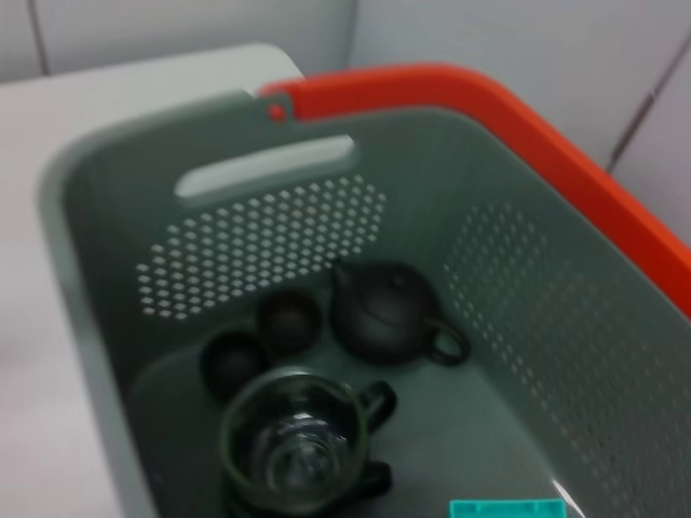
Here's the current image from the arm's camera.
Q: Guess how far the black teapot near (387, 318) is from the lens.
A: 43.7 centimetres
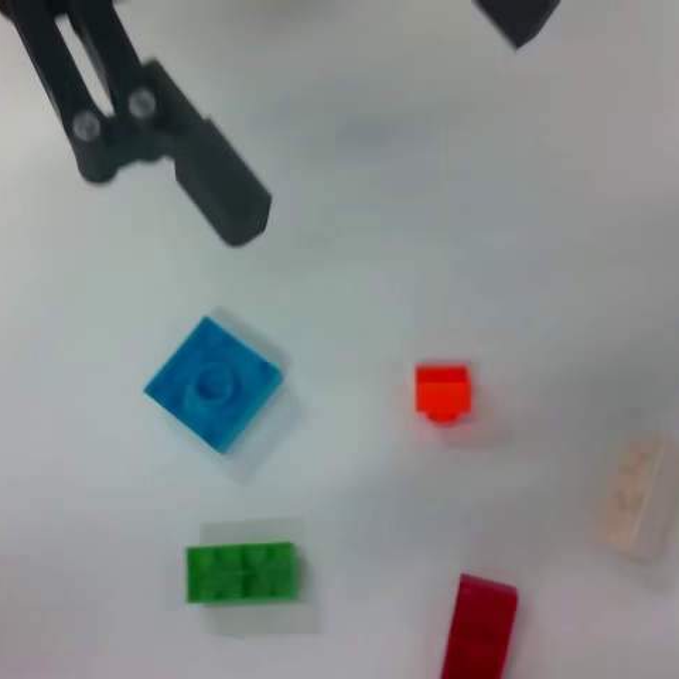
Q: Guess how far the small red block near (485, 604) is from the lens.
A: 22.8 centimetres
